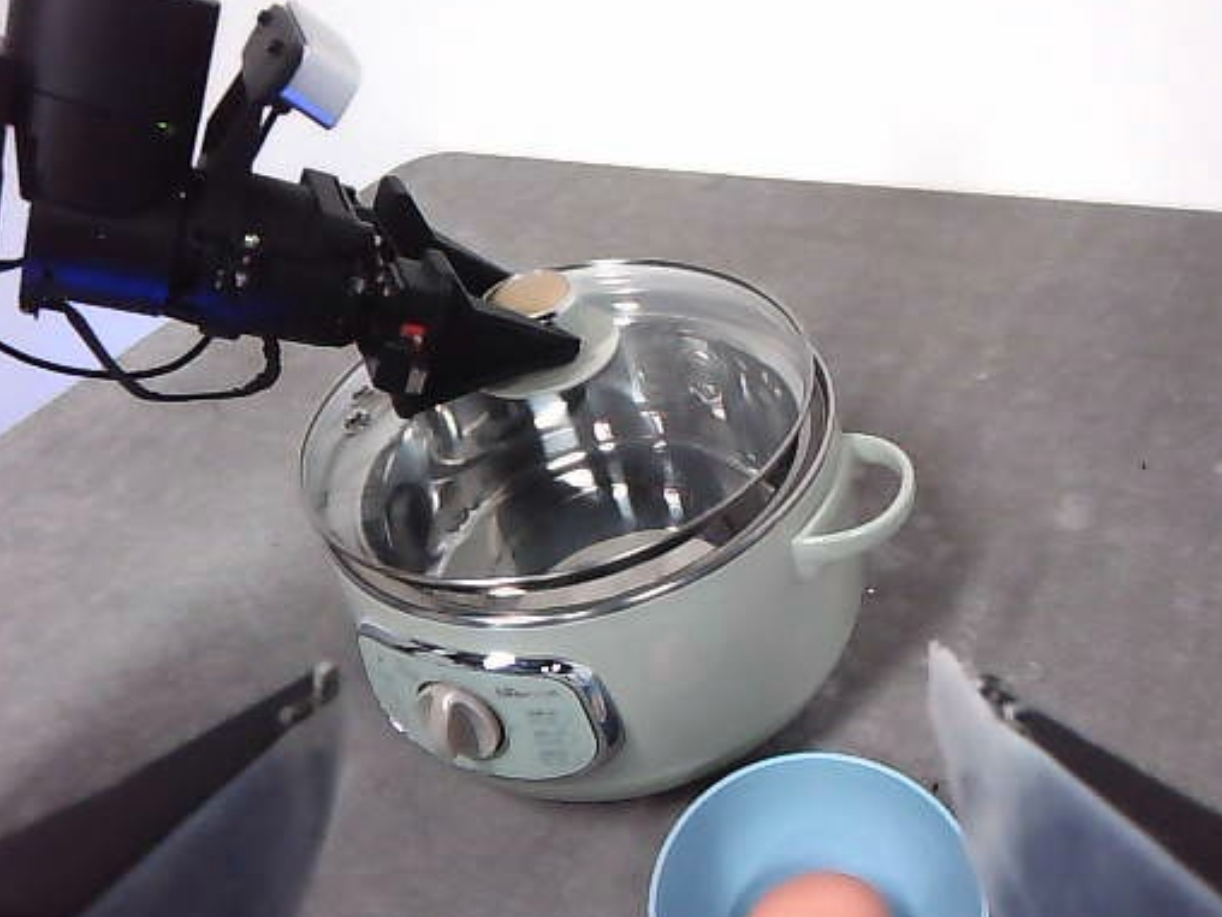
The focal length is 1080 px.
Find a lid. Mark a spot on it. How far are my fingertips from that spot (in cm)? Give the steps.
Where the fingertips would meet: at (648, 694), depth: about 13.4 cm
Lid: at (568, 475), depth: about 56.3 cm
Forward = object depth - fingertip depth = 56.3 - 13.4 = 42.9 cm
Right of the fingertips: about -4.2 cm
Down from the fingertips: about -3.1 cm
Total distance = sqrt(forward^2 + right^2 + down^2) = sqrt(42.9^2 + (-4.2)^2 + (-3.1)^2) = 43.2 cm
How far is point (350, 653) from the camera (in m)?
0.593
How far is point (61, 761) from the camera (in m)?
0.571
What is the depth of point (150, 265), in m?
0.372
